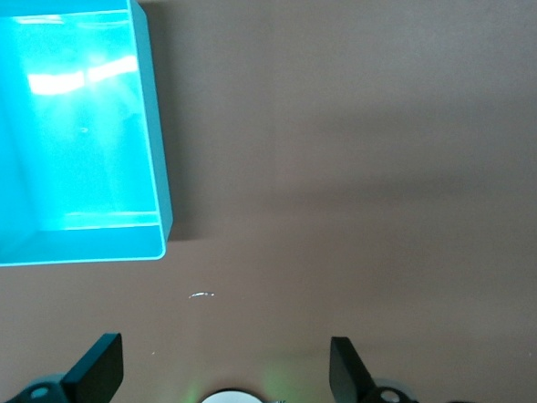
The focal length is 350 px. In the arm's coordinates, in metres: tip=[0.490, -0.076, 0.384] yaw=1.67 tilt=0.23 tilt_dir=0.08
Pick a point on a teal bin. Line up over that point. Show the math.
Teal bin: pixel (151, 146)
Spot straight below the gripper: (242, 182)
Gap right in the image ~ -0.108 m
Gap up in the image ~ 0.066 m
Image right, in the arm's axes = (cos(yaw), sin(yaw)) = (cos(1.67), sin(1.67)) = (-0.099, 0.995)
Image up, in the arm's axes = (-sin(yaw), cos(yaw)) = (-0.995, -0.099)
Move = gap right * image right + gap up * image up = -0.108 * (-0.099, 0.995) + 0.066 * (-0.995, -0.099) = (-0.055, -0.114) m
New position = tip + move = (0.490, -0.076) + (-0.055, -0.114) = (0.435, -0.190) m
Distance to move = sqrt((-0.055)**2 + (-0.114)**2) = 0.127 m
Already lined up (within 0.02 m)? 0.127 >= 0.02, so no
